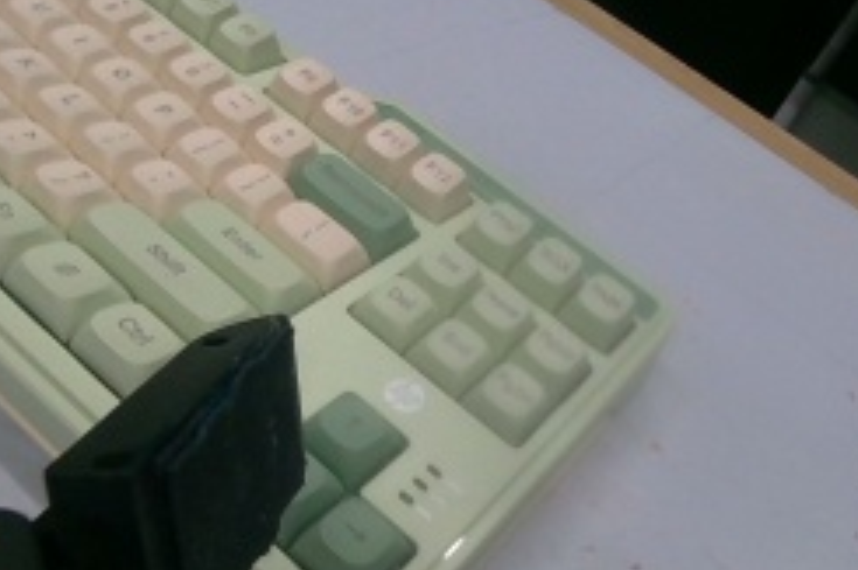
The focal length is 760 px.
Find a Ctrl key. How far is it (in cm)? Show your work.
Position in the image: (124, 344)
Edge pixels: (96, 372), (153, 315)
Size in the image = √((153 − 96)² + (372 − 315)²) = 81 px
Actual size ≈ 1.7 cm
Depth = focal length × actual size ÷ size in the image = 760 × 1.7 ÷ 81 = 16.0 cm
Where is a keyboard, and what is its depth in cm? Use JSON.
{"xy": [110, 176], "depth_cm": 20.0}
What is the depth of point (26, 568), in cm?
5.9
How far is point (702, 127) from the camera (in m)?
0.428
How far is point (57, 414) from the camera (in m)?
0.159
